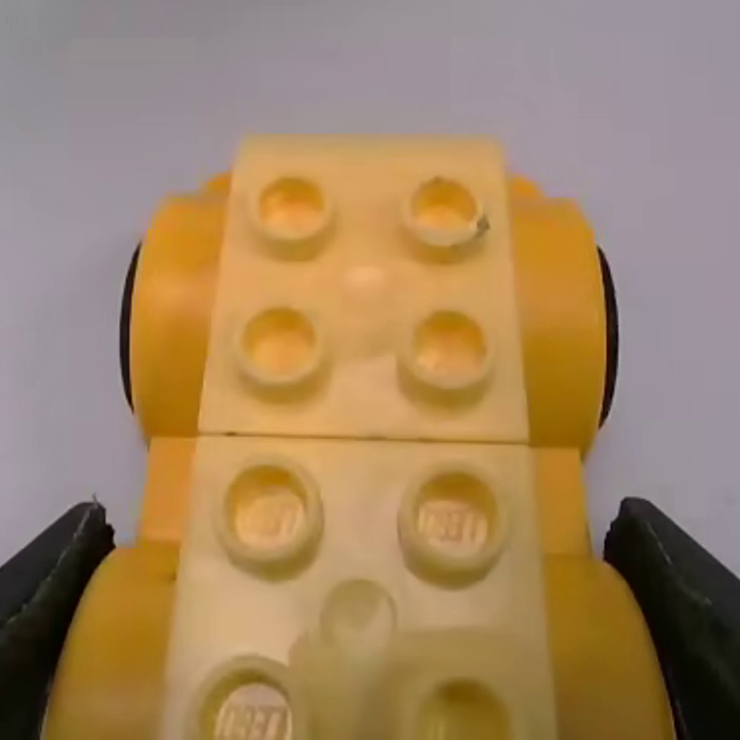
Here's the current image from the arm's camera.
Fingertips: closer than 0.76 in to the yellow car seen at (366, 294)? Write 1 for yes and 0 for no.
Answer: 0
